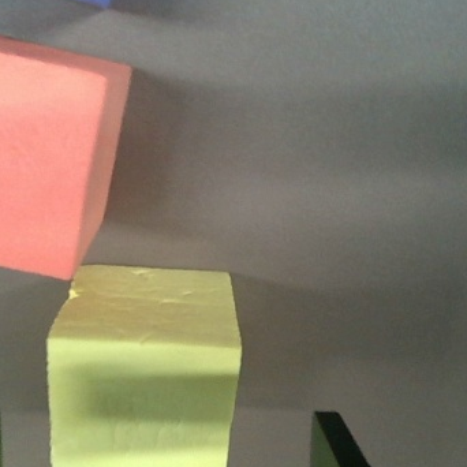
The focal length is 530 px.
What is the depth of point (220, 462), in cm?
18.0
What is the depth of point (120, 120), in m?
0.195
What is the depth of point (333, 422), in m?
0.142
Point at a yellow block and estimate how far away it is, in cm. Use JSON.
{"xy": [141, 376], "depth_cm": 16.8}
